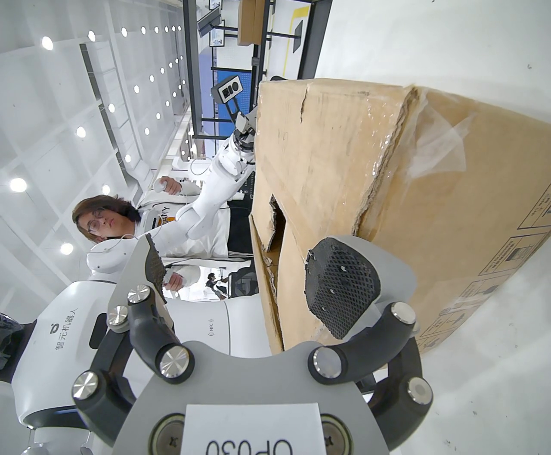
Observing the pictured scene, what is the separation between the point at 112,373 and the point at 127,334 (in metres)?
0.013

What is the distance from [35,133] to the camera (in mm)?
2814

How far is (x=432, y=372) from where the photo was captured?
8.10 inches

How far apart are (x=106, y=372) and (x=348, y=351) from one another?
0.078 m

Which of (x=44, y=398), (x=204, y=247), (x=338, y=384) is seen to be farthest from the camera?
(x=204, y=247)

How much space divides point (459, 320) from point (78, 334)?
567 mm

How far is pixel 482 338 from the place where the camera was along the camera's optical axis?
0.158 m

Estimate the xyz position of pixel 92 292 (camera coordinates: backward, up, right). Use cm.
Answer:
(-43.9, -15.1, -37.1)

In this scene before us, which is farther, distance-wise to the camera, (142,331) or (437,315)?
(437,315)

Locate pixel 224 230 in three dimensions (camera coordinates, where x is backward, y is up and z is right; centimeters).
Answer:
(-85.7, -3.4, -16.6)

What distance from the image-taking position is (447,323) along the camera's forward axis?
0.167 metres

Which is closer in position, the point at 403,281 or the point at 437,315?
the point at 403,281

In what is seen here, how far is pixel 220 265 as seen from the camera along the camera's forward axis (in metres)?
0.826

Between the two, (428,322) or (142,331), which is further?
(428,322)

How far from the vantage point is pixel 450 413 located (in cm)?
18.0

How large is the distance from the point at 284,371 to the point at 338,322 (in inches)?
1.55

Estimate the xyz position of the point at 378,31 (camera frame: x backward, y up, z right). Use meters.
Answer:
(-0.269, 0.272, 0.164)

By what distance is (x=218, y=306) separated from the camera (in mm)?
521

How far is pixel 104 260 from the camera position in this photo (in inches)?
21.29

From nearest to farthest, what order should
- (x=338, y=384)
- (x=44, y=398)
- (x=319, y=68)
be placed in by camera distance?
(x=338, y=384)
(x=44, y=398)
(x=319, y=68)

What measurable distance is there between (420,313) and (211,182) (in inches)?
23.87

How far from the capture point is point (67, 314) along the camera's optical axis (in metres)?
0.388
